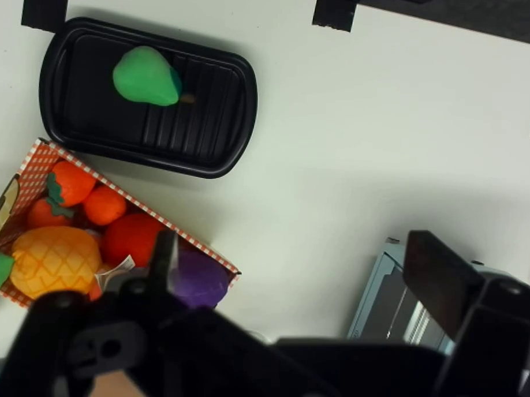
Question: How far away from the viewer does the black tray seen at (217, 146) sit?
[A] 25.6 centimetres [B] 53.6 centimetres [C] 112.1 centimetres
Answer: [B] 53.6 centimetres

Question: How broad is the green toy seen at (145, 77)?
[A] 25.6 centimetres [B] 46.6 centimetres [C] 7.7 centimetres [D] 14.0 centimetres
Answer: [C] 7.7 centimetres

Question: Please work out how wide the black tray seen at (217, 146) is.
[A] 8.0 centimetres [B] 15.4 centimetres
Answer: [B] 15.4 centimetres

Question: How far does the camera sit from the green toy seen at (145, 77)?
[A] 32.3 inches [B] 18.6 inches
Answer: [B] 18.6 inches

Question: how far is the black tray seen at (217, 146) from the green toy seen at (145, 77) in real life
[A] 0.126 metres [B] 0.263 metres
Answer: [A] 0.126 metres

